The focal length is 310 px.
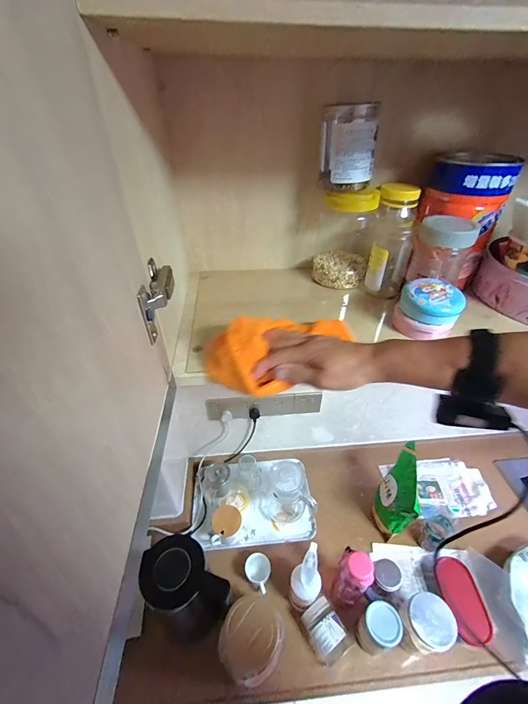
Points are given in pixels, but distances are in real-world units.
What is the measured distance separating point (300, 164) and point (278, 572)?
3.249ft

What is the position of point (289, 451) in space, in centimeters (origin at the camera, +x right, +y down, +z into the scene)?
(9.4, 36.2, 114.3)

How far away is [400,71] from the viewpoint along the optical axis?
47.2 cm

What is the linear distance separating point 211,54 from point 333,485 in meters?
1.150

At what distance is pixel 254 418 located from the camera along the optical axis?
0.983m

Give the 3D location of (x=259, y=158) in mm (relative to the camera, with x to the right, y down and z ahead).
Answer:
(-8, -329, 534)

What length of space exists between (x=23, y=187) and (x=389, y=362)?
32.5 centimetres

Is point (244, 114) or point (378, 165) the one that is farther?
point (378, 165)

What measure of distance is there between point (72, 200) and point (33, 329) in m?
0.092

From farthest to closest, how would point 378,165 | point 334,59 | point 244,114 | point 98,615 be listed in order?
1. point 378,165
2. point 244,114
3. point 334,59
4. point 98,615

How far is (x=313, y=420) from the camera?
45.72 inches

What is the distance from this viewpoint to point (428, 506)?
3.312ft

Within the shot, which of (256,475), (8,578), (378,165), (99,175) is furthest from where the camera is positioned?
(256,475)

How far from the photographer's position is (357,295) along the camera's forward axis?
0.589 metres

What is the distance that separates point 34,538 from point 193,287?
0.493 metres

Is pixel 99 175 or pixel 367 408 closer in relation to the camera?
pixel 99 175

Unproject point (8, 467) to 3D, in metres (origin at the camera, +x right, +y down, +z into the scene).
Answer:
(-0.101, 0.046, 0.124)

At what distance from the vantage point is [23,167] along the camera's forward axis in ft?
0.466

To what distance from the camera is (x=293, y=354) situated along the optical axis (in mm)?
373

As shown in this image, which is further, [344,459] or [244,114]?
[344,459]

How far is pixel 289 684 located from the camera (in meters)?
0.724

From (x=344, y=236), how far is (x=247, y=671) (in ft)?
2.901

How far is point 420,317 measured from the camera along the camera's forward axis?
1.473 feet
